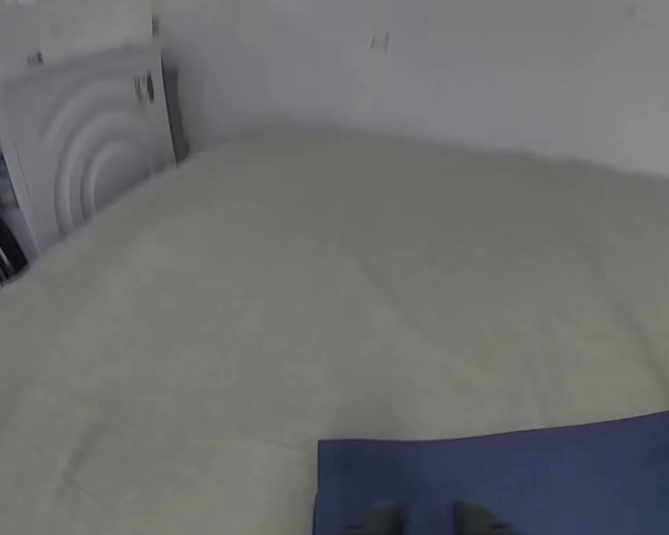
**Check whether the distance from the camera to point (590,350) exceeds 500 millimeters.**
nope

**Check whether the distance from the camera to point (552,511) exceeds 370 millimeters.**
nope

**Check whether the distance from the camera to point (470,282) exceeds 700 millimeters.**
nope

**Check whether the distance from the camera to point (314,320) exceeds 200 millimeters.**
yep

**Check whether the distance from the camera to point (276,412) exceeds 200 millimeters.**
yep

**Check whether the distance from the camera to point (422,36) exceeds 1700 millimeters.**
nope

